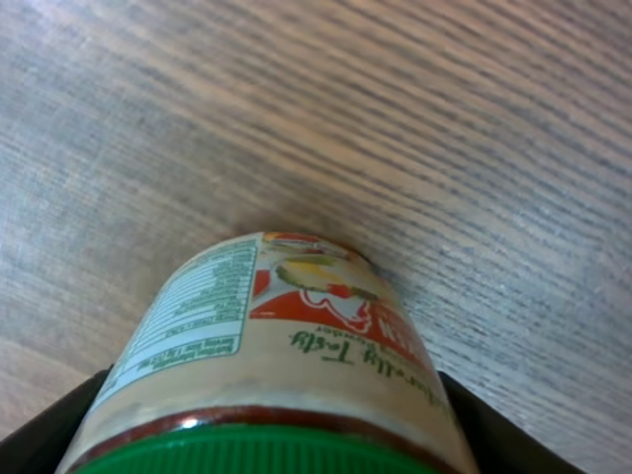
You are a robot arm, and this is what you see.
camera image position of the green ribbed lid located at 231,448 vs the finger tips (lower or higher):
lower
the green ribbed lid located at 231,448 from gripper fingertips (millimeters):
45
